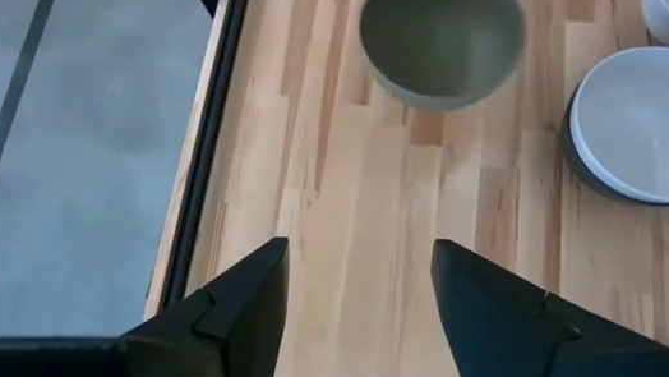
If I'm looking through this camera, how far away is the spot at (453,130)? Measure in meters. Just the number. 0.487
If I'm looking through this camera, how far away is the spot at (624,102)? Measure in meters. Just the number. 0.422
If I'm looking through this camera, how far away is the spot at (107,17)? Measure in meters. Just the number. 1.686
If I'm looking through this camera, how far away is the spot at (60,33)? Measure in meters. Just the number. 1.696
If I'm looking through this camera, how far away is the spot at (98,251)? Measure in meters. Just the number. 1.451
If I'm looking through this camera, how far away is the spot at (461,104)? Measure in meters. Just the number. 0.376
